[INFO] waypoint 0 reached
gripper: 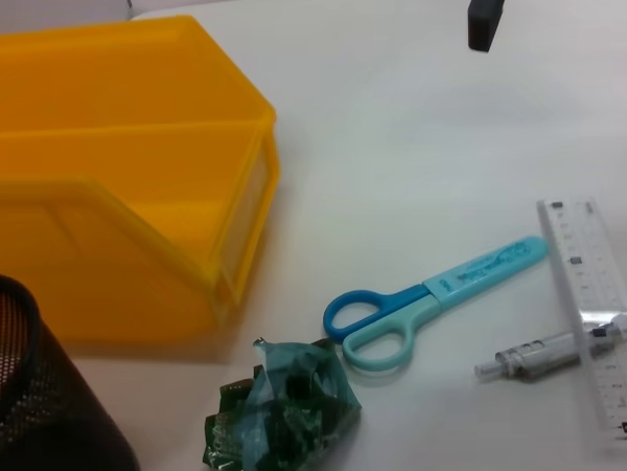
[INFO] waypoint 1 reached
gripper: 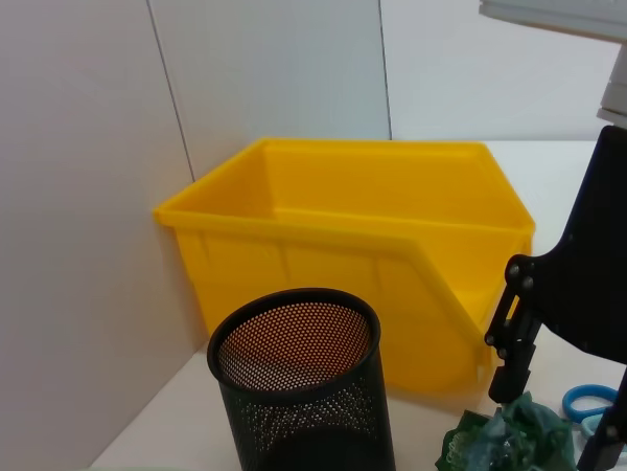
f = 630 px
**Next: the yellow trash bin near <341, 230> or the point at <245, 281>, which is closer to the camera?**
The yellow trash bin near <341, 230>

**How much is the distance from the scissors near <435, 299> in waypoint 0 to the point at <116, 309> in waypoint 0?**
15.5 cm

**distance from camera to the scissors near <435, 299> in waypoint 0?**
31.4 cm

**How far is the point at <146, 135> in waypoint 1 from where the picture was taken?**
40.8 cm

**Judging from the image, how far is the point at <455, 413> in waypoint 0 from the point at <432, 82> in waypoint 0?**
28.7 cm

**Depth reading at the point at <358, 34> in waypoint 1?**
69.5 cm

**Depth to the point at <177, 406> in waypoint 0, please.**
30.0 cm

